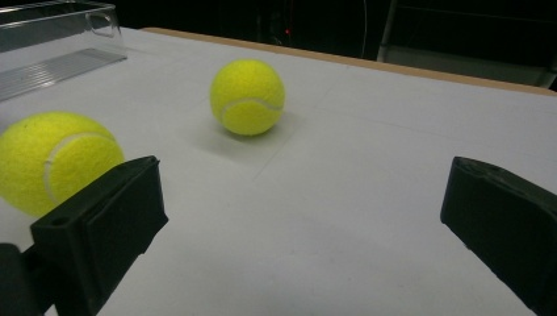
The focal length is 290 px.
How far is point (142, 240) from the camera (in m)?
0.078
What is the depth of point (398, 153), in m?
0.248
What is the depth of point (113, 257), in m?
0.066
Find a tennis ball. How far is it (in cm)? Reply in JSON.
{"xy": [246, 87], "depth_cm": 22.4}
